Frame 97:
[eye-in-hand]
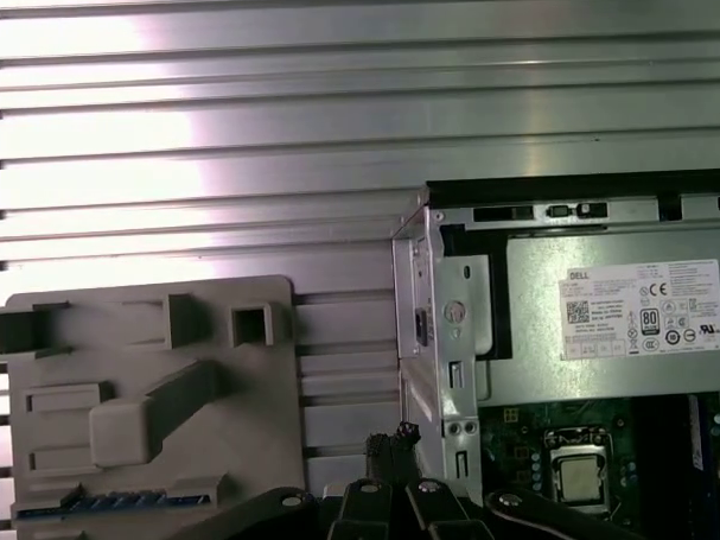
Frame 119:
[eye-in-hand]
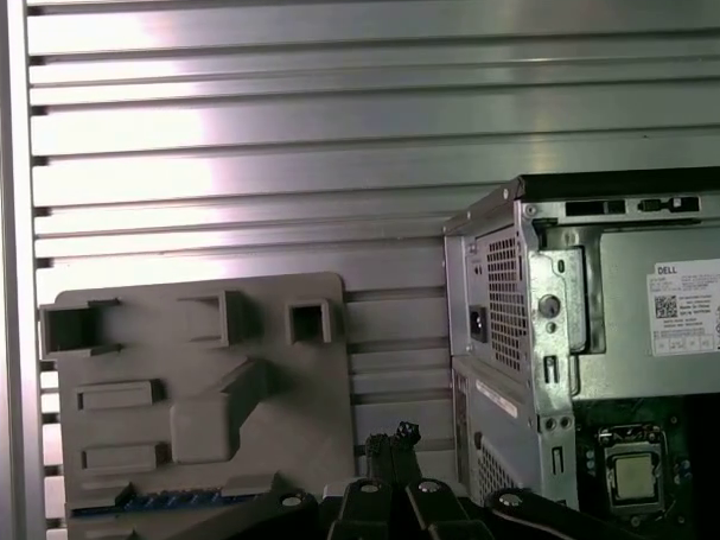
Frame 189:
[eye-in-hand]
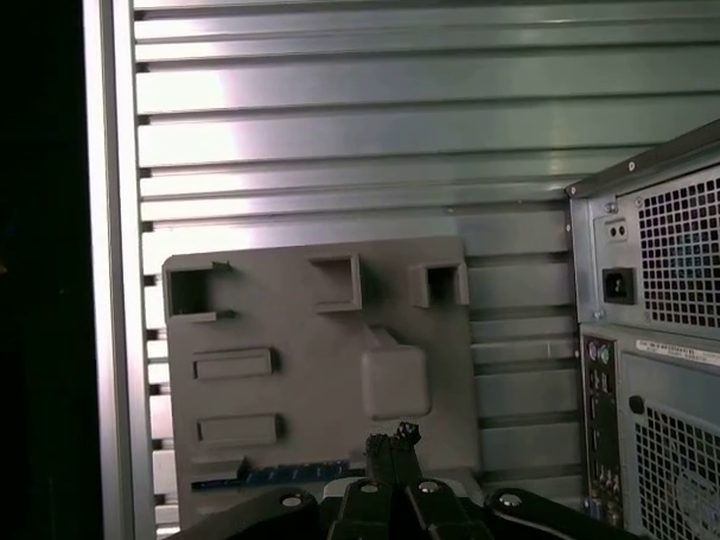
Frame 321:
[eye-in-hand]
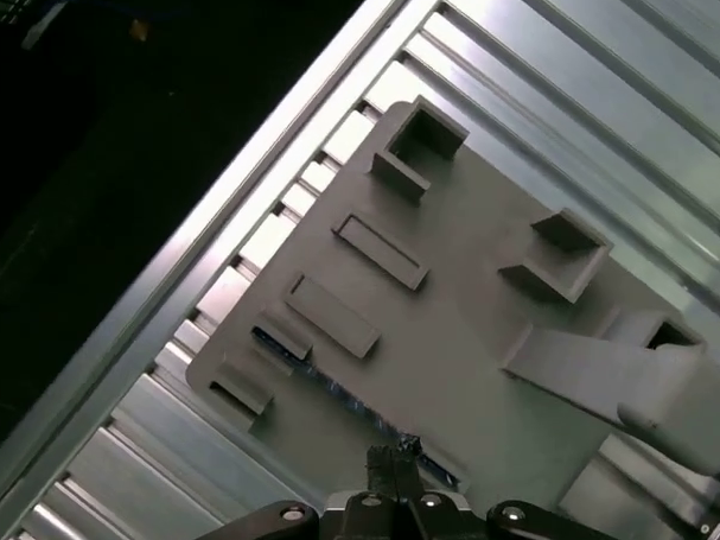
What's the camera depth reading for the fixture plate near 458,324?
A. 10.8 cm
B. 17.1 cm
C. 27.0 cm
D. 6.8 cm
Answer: C.
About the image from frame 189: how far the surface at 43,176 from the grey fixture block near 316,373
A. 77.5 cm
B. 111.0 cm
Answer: B.
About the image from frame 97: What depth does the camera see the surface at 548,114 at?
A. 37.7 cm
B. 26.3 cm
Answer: A.
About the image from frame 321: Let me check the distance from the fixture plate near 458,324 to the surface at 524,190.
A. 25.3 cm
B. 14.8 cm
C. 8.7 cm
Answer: C.
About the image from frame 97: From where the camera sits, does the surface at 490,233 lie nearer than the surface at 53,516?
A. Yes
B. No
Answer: A.
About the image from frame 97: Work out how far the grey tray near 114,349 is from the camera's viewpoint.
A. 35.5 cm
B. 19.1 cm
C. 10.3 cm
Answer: A.
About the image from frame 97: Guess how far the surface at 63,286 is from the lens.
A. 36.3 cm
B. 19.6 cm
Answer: A.
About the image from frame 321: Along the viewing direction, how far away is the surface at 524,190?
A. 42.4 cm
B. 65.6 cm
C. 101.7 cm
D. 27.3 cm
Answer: D.
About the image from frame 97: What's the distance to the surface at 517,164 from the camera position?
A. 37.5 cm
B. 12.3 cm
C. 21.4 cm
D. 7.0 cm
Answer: A.
